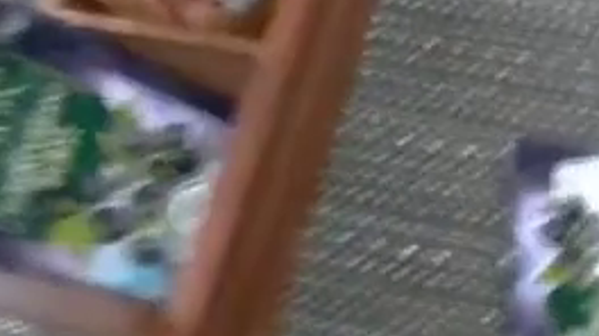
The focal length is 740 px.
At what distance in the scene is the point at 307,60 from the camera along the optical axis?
0.214 metres

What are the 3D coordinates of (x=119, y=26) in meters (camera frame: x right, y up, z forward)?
(-0.047, 0.037, 0.219)

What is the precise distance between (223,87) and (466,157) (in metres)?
0.074

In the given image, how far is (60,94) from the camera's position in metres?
0.212

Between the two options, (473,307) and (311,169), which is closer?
(473,307)

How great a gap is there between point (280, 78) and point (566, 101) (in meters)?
0.089

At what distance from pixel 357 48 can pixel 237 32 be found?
42 mm

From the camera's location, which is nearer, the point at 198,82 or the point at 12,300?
the point at 12,300

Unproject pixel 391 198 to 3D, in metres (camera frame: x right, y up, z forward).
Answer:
(0.029, -0.009, 0.228)

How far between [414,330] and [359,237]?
0.034m

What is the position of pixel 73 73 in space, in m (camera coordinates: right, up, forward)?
(-0.057, 0.024, 0.215)

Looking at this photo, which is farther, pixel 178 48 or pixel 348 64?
pixel 348 64

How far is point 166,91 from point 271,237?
5.0 centimetres

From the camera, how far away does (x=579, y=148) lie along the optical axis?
0.703 ft

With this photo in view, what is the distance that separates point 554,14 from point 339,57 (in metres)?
0.072

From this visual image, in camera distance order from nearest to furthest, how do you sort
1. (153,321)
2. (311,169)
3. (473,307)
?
(153,321)
(473,307)
(311,169)

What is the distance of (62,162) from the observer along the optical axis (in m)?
0.207

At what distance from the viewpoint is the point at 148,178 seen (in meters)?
0.213

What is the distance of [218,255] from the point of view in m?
0.186

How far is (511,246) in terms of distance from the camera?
208mm

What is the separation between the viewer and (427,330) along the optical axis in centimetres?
20.7

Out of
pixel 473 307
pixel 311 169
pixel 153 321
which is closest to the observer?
pixel 153 321

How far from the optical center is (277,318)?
0.728 ft
